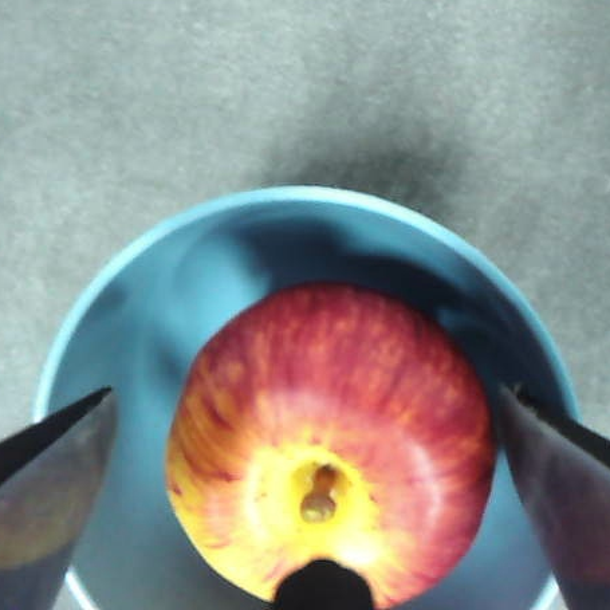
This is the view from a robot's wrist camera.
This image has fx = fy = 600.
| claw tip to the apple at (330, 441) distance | 1.6 centimeters |
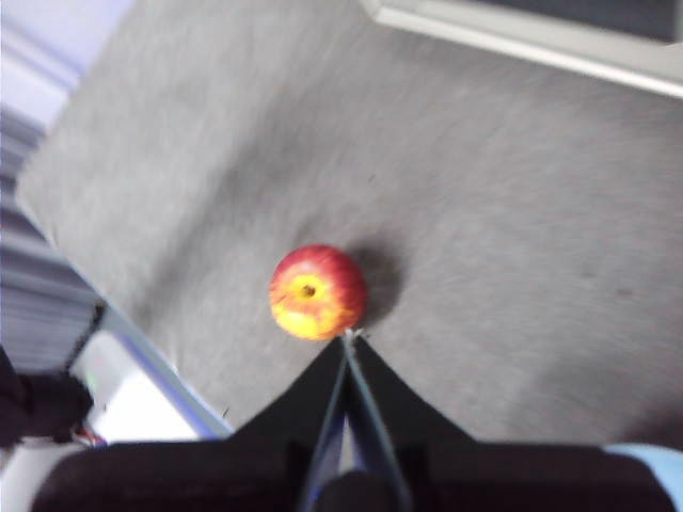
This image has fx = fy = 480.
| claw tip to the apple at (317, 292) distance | 22.6 centimeters |
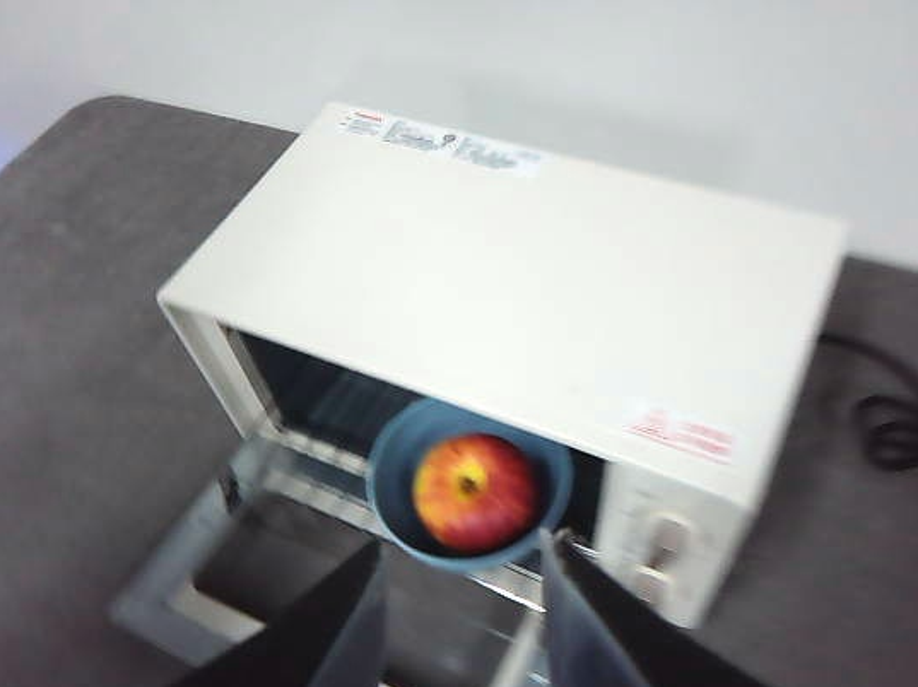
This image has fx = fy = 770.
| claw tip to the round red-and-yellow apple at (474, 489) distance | 30.8 centimeters |
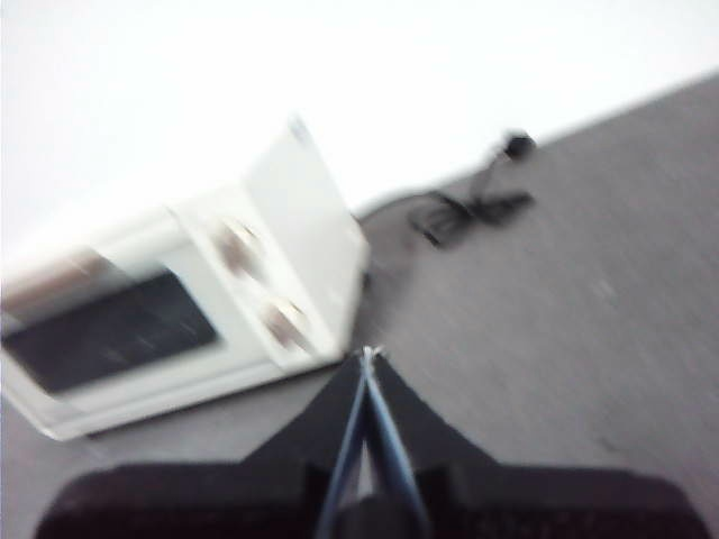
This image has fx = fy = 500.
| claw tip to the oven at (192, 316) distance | 34.1 centimeters |
